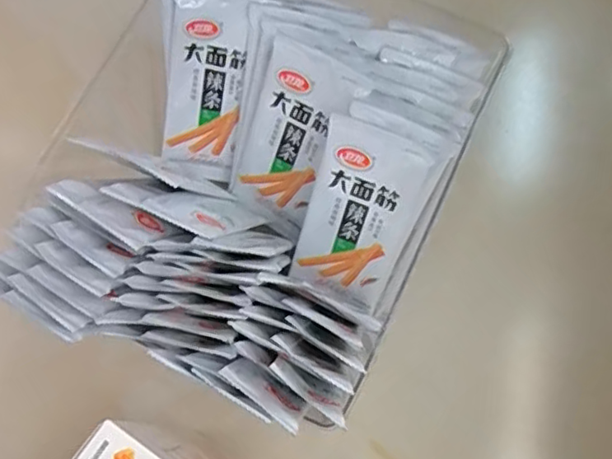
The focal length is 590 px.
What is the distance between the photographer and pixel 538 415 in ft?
1.61

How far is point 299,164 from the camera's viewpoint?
0.46m

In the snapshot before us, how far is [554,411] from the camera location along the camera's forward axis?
493 mm

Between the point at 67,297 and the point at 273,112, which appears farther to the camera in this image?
the point at 273,112

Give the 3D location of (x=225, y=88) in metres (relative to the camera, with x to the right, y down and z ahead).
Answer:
(-0.064, -0.111, 0.471)

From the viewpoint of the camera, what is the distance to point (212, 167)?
0.52 metres

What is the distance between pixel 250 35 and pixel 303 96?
6.1 cm

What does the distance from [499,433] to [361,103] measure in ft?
0.97

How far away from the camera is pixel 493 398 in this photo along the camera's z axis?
0.50 m

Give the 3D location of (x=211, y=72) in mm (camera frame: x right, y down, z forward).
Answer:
(-74, -122, 463)

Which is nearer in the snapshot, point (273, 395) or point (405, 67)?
point (273, 395)

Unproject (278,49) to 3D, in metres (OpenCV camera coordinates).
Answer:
(-0.019, -0.128, 0.425)

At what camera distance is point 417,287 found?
51.5cm

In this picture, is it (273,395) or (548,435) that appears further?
(548,435)

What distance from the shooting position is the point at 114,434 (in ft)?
0.86

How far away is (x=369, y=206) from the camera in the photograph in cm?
42.7

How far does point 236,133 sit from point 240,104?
0.03 meters

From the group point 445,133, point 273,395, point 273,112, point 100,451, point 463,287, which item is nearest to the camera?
point 100,451

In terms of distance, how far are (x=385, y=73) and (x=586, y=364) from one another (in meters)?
0.30

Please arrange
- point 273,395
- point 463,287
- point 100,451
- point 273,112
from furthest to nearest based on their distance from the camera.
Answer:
point 463,287 → point 273,112 → point 273,395 → point 100,451

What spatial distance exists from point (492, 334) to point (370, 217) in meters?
0.18

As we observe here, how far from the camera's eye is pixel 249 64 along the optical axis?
455mm

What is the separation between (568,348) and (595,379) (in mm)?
32
